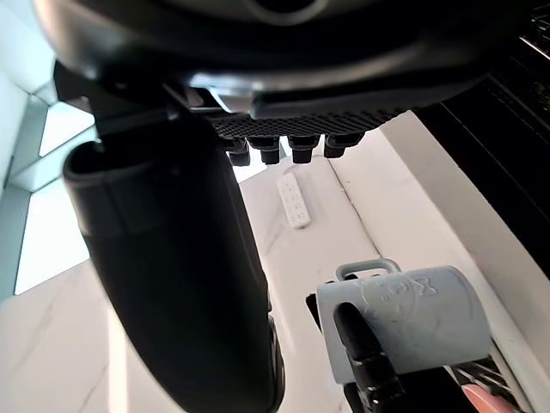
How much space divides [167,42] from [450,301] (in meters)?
0.223

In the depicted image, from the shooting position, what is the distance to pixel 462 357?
178 mm

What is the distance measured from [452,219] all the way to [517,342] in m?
0.109

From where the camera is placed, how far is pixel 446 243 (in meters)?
0.266

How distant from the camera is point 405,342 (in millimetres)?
183

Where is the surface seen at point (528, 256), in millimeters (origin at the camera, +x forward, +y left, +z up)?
(213, -204, -38)

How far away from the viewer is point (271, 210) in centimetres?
92.8

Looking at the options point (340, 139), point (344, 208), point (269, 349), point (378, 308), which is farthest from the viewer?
point (344, 208)

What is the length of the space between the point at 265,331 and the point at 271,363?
0.036 ft

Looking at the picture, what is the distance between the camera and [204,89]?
2.12 inches

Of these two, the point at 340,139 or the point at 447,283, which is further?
the point at 447,283

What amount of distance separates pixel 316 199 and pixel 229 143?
0.772m

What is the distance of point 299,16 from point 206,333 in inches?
2.35

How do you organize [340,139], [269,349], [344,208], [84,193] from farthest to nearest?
[344,208] → [340,139] → [269,349] → [84,193]

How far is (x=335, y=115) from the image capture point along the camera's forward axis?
7.1 centimetres

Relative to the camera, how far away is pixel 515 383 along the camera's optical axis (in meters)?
0.235

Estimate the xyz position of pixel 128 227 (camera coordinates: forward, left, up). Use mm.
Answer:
(44, 25, -3)

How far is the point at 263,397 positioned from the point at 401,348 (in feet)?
0.498

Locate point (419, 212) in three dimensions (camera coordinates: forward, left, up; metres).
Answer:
(0.300, -0.160, -0.002)

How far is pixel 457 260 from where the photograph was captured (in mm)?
257

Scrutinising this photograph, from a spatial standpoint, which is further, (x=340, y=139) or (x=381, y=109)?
(x=340, y=139)

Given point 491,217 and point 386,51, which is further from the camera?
point 491,217

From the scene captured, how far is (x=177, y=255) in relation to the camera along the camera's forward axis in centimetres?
4.6
